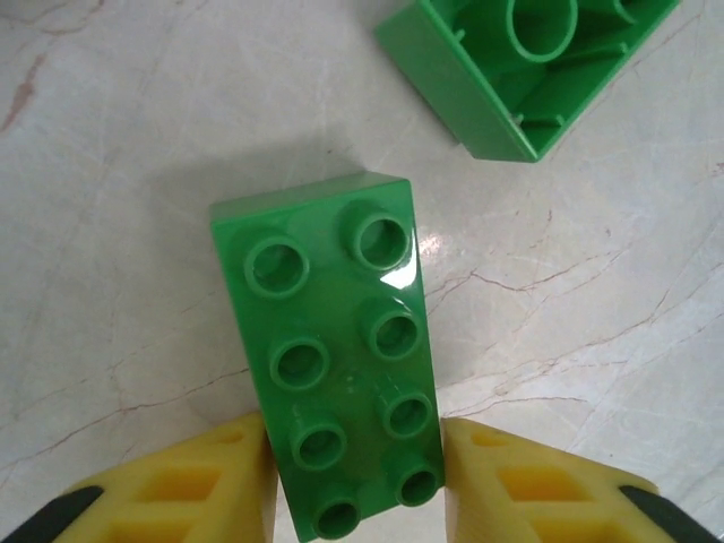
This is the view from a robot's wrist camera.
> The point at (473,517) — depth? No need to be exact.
About 7 cm.
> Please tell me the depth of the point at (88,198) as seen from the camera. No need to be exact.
About 7 cm.
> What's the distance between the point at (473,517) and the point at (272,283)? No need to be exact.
About 5 cm.
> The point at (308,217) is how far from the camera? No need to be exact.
About 7 cm.
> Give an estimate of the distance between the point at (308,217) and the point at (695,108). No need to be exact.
About 11 cm.
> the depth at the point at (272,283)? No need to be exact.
About 7 cm.
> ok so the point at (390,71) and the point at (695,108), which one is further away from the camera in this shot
The point at (695,108).
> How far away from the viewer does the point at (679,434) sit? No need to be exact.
About 14 cm.
